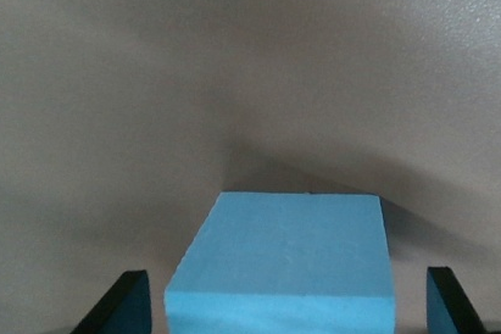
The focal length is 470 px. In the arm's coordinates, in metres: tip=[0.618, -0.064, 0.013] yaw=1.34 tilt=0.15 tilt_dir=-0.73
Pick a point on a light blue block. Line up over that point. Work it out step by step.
Light blue block: at (280, 301)
Going straight down, the gripper lands at: (288, 277)
Offset right in the image ≈ 0.004 m
Offset up in the image ≈ 0.018 m (measured in the arm's xy plane; from this camera angle, the point appears below the landing spot)
Image right, in the arm's axes = (cos(yaw), sin(yaw)) = (cos(1.34), sin(1.34)) = (0.229, 0.973)
Image up, in the arm's axes = (-sin(yaw), cos(yaw)) = (-0.973, 0.229)
Move = offset right · image right + offset up · image up = 0.004 · (0.229, 0.973) + 0.018 · (-0.973, 0.229) = (-0.017, 0.008) m
New position = tip + move = (0.618, -0.064) + (-0.017, 0.008) = (0.601, -0.056) m
Distance to move = √((-0.017)² + 0.008²) = 0.019 m
Lined up before the move (within 0.02 m)? 0.019 < 0.02, so yes
